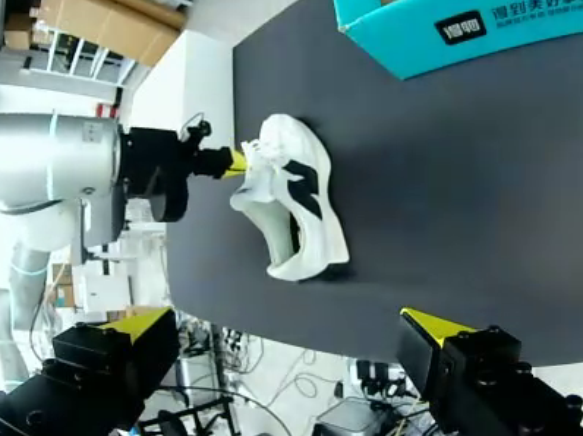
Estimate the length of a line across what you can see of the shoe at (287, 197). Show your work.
Physical size ≈ 14.7 cm
Edges: (233, 208), (326, 190)
Size in the image = √((326 - 233)² + (208 - 190)²) = 95 px
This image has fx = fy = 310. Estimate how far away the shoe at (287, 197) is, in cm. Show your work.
Distance = focal length · physical size / size in the image = 310 · 14.7 / 95 = 48.0 cm
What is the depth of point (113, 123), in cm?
30.8
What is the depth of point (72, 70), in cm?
378.9
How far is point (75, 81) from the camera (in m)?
4.084
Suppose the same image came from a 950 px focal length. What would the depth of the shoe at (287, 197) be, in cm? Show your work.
Distance = focal length · physical size / size in the image = 950 · 14.7 / 95 = 147.0 cm
